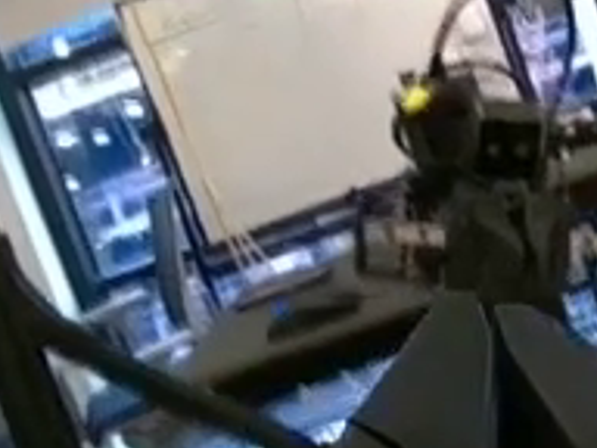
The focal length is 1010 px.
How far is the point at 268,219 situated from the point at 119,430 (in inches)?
34.22

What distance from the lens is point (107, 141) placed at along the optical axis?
12.799 feet

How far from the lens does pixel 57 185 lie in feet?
12.964

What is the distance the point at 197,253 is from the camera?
3.653 meters

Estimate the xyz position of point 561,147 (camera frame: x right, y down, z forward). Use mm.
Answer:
(171, -49, 637)

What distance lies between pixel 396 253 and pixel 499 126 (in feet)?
0.335

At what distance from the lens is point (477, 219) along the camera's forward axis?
0.587m

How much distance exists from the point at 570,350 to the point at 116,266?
12.875 ft

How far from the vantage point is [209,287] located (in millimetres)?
3638

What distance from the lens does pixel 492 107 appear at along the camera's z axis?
62.2 cm

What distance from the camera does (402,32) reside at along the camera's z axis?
11.348ft

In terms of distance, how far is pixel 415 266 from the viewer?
629mm

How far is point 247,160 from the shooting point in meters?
3.596

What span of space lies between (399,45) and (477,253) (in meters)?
2.957

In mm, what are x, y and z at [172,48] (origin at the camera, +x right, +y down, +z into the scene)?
(-439, -631, 3636)

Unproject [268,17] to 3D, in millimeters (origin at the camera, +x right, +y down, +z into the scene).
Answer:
(-96, -735, 3559)

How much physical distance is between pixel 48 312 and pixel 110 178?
316.2cm

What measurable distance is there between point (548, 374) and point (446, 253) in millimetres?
532
